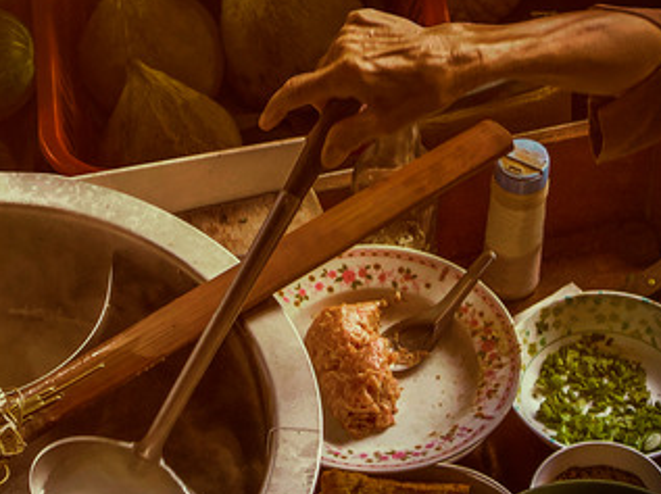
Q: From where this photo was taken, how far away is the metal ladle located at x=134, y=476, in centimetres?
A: 72.1 cm
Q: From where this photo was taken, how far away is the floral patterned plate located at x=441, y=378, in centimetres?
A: 94.2 cm
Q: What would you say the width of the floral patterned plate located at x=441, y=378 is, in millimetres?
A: 181 mm
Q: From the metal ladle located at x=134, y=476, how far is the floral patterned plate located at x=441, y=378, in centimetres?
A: 28.9 cm
